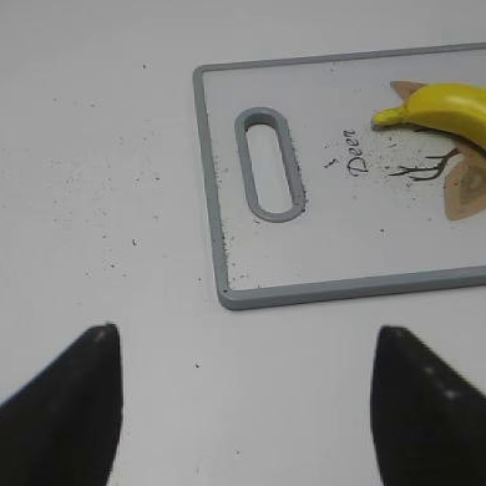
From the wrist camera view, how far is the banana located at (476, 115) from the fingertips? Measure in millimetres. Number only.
360
